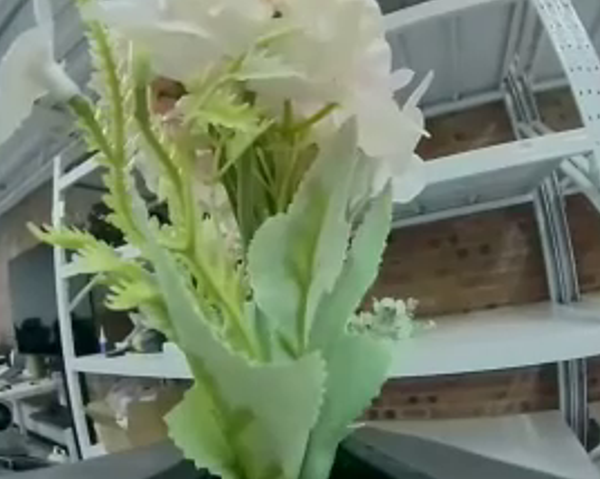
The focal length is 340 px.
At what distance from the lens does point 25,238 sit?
2.877 meters

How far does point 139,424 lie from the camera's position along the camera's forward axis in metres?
1.116

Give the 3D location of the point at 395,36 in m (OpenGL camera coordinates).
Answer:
(0.264, 0.567, -0.859)

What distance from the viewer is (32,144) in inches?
106.09

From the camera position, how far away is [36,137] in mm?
2622

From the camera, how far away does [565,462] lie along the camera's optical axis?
2.287 ft

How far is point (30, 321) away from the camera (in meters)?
1.833

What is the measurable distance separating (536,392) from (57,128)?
367.8cm

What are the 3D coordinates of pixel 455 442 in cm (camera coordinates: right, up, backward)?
(54.7, -69.8, -100.4)

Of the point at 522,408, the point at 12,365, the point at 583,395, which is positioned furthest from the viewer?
the point at 12,365

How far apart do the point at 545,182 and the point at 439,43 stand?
64.8 cm

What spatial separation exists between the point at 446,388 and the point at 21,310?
2615 millimetres

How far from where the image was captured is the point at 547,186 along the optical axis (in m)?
1.107

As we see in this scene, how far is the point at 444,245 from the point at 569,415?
0.826 m

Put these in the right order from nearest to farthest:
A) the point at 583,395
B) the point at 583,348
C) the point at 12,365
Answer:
the point at 583,348
the point at 583,395
the point at 12,365

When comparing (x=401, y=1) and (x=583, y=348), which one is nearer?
(x=583, y=348)

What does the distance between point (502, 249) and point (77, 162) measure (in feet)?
10.036

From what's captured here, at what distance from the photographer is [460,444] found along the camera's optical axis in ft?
3.211

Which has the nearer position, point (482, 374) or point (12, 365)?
point (482, 374)

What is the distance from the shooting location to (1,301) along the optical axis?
121.20 inches

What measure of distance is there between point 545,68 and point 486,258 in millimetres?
780

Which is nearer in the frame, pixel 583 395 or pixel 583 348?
pixel 583 348

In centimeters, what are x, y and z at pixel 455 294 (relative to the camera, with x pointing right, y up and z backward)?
(62.7, -21.5, -128.2)
